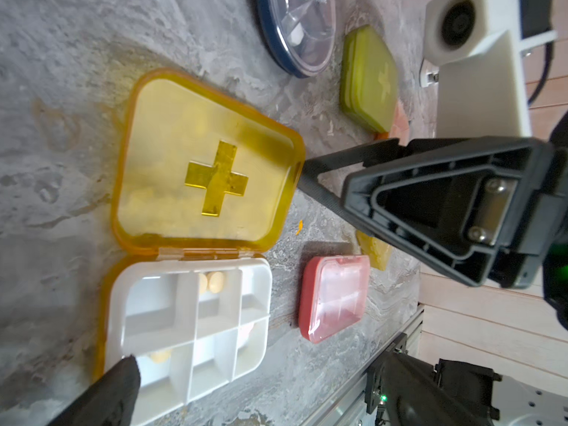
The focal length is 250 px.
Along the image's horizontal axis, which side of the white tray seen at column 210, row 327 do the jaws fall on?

Right.

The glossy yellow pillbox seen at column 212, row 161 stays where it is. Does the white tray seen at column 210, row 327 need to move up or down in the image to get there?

Up.

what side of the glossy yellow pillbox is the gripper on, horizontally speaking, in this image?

Right.

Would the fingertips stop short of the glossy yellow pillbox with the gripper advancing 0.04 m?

Yes.

